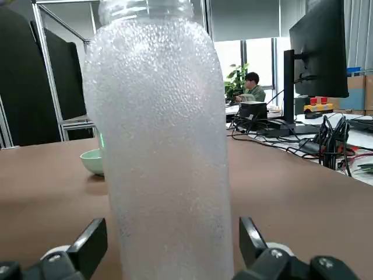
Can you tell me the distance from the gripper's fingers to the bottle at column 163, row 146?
I'd put it at 6.3 centimeters.
